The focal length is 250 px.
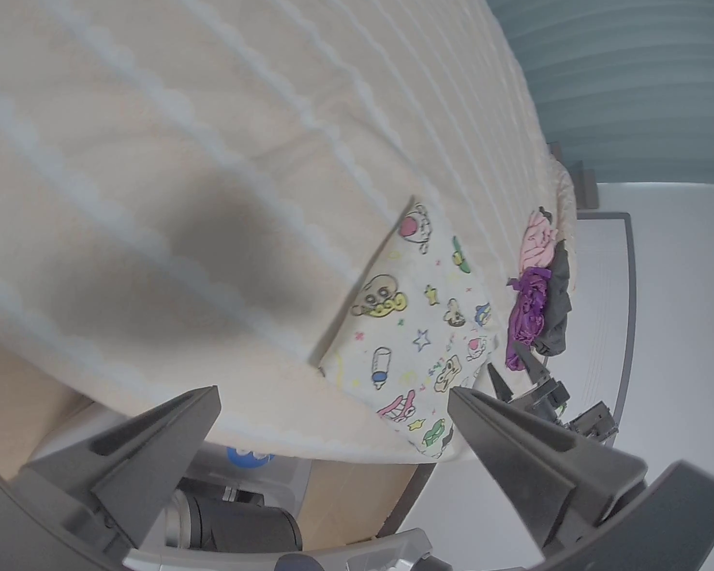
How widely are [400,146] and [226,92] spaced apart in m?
0.186

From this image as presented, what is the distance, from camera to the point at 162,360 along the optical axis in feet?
0.415

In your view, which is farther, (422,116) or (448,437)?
(448,437)

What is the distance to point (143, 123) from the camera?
0.328 feet

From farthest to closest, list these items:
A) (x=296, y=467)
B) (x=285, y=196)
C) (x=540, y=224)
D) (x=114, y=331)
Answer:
(x=540, y=224) → (x=296, y=467) → (x=285, y=196) → (x=114, y=331)

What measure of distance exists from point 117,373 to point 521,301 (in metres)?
0.740

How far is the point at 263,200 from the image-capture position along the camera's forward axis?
0.161 meters

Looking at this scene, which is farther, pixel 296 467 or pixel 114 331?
pixel 296 467

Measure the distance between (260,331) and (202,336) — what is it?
0.132ft

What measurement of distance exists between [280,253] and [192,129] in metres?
0.104

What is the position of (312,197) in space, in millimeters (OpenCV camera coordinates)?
(-34, -69, 187)

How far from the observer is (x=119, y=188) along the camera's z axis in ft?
0.323

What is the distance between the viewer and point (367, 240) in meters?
0.231

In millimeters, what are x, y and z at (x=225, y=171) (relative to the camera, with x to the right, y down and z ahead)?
(-85, -74, 140)

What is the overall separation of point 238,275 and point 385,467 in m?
1.280

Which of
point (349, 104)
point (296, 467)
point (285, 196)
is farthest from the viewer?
point (296, 467)

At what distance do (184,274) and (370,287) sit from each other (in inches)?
5.49

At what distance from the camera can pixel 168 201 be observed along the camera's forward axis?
0.119m

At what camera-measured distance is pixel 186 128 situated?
0.118m

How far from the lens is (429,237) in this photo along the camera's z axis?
240 millimetres

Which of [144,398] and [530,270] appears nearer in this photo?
[144,398]

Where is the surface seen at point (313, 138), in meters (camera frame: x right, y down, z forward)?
(-0.034, -0.119, 0.181)

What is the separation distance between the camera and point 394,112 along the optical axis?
0.242 meters
